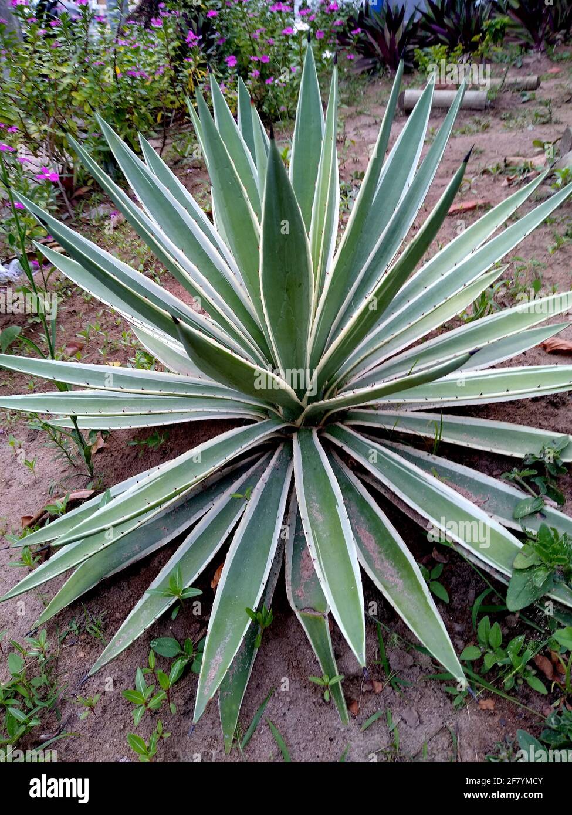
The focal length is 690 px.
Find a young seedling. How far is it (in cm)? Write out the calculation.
Position in the image: (540, 567)
Opposite edges: (510, 610), (565, 532)
Span in the image = sqrt((565 - 510)**2 + (610 - 532)**2) = 95 px
True span ~ 11.4 cm
Distance = focal length * true span / span in the image = 690 * 11.4 / 95 = 82.8 cm
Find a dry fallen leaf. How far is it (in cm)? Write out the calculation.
Position in the image: (58, 498)
Opposite edges: (21, 522), (93, 490)
Span in the image = sqrt((93 - 21)**2 + (522 - 490)**2) = 79 px
True span ~ 12.8 cm
Distance = focal length * true span / span in the image = 690 * 12.8 / 79 = 111.8 cm
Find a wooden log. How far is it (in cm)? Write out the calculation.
Position in the image: (443, 99)
Opposite edges: (399, 99), (486, 99)
Span in the image = 486 - 399 = 87 px
True span ~ 27.5 cm
Distance = focal length * true span / span in the image = 690 * 27.5 / 87 = 218.1 cm
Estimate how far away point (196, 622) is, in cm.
95.3
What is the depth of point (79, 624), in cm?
97.5
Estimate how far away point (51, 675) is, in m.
0.933
